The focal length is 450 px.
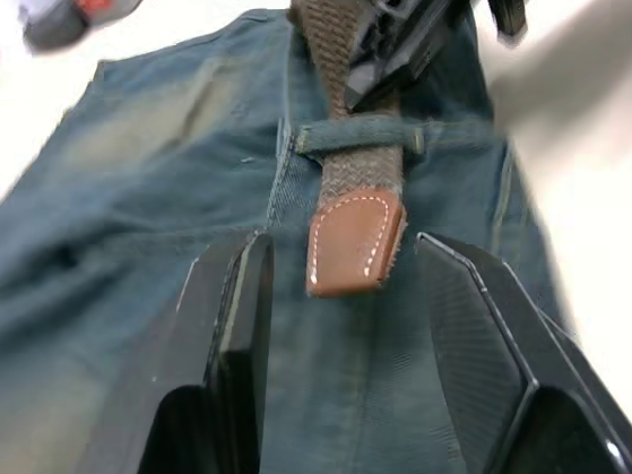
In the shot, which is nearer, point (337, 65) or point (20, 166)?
point (337, 65)

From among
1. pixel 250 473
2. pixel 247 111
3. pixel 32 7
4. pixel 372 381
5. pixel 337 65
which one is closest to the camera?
pixel 250 473

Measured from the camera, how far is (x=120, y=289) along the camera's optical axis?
8.77 inches

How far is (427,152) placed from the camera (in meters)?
0.20

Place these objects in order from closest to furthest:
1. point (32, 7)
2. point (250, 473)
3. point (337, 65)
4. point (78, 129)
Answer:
1. point (250, 473)
2. point (337, 65)
3. point (78, 129)
4. point (32, 7)

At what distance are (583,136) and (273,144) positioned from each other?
148 mm

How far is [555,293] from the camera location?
0.471 ft

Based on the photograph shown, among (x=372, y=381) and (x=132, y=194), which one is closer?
(x=372, y=381)

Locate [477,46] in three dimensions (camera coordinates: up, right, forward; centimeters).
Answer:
(9.7, 8.2, 22.2)

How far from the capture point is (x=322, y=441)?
14.4cm

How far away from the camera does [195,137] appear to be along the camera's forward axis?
28.1cm

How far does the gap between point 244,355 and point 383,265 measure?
91mm

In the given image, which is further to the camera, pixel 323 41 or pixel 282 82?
pixel 282 82

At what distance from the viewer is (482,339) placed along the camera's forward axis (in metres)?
0.07

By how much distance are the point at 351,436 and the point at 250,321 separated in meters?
0.10

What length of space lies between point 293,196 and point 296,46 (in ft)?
0.32

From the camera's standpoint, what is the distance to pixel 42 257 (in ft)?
0.87

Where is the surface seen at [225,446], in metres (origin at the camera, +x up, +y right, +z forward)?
(-0.029, -0.013, 0.062)

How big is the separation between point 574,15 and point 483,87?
0.06 meters

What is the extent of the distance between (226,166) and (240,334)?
199 mm

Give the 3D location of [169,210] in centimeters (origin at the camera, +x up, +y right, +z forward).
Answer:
(1.4, -8.1, 24.5)

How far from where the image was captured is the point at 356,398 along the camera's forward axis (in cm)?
14.9

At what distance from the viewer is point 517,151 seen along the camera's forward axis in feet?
0.59
